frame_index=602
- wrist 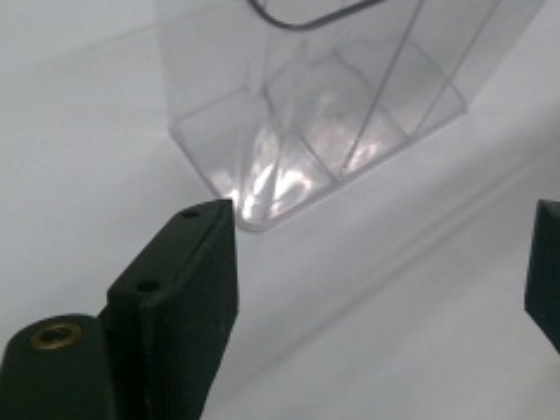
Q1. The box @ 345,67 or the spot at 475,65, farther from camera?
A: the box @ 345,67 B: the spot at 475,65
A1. B

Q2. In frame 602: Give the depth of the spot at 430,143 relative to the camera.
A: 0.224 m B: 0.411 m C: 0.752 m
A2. A

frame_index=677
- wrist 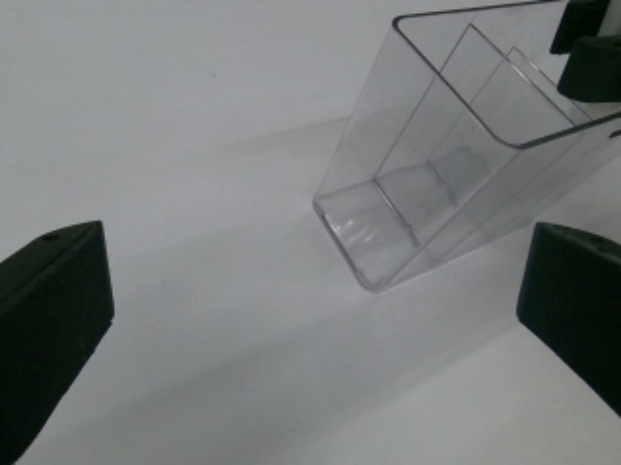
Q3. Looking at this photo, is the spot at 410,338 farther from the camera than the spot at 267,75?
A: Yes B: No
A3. B

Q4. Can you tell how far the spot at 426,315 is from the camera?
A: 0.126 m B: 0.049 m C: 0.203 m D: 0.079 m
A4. C

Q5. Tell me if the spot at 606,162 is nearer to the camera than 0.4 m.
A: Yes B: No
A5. A

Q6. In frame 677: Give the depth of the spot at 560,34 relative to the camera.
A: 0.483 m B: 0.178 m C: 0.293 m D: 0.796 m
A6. B

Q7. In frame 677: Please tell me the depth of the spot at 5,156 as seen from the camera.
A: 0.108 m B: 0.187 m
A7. B

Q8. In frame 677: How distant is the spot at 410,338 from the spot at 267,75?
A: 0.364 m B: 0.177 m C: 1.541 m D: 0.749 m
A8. B

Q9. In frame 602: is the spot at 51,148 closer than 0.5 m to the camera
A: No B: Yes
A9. B

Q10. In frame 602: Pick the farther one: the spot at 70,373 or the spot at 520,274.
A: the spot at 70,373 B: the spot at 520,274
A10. B

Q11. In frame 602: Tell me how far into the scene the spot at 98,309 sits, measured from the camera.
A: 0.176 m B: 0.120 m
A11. A

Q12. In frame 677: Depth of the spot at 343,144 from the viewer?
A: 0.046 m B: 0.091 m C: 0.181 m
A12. C

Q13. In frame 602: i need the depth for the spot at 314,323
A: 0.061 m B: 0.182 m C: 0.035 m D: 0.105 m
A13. B

